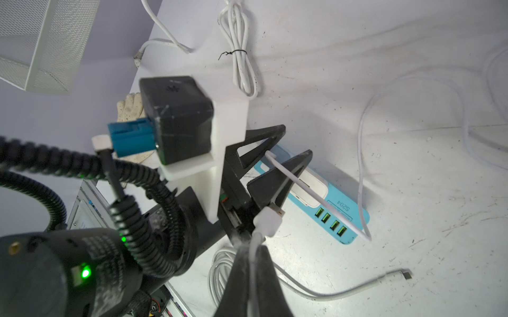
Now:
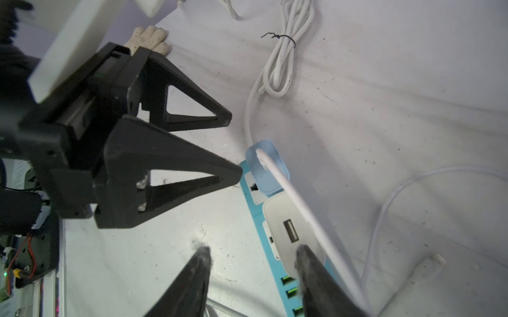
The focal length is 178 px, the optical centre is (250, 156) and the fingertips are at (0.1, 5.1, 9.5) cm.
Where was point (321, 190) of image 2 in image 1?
[315, 146]
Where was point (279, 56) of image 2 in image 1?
[239, 69]
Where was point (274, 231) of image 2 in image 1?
[296, 191]
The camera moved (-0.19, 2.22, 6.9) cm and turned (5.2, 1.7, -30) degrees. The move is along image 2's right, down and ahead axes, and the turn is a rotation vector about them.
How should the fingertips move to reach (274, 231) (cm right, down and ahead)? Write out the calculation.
Same point in image 1: (296, 191)
Lens distortion: small, but non-square pixels can throw off triangulation
Depth by eye ≈ 12.8 cm
Right of the camera ≈ 1.7 cm
Down from the camera ≈ 5.0 cm
From the fingertips = (right, down, depth) - fingertips = (1.7, 5.0, 12.8) - (0.1, 5.1, 9.5) = (1.6, -0.1, 3.3) cm
If I closed now, would that point be between the fingertips? no
